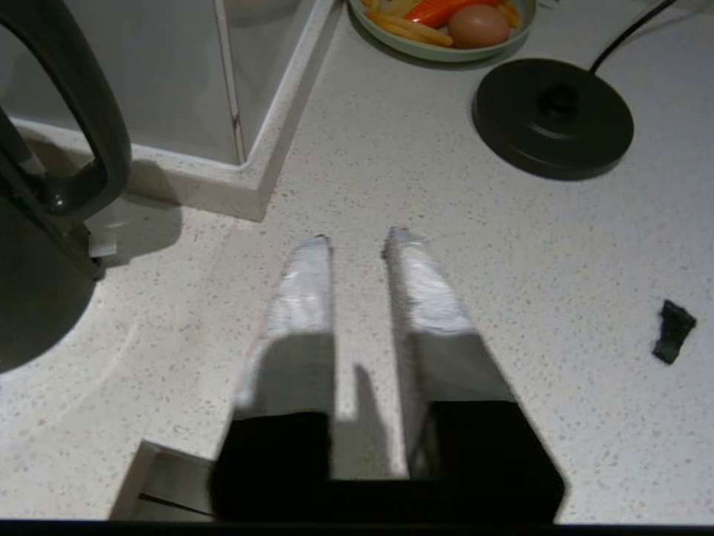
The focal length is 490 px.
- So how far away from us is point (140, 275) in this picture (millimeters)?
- about 333 millimeters
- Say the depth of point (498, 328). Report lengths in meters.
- about 0.35 meters
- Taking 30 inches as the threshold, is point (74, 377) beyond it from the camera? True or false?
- false
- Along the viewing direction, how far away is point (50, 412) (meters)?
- about 0.28 meters
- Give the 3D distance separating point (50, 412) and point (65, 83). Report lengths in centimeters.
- about 20 centimeters
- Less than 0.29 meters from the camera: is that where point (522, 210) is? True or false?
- false
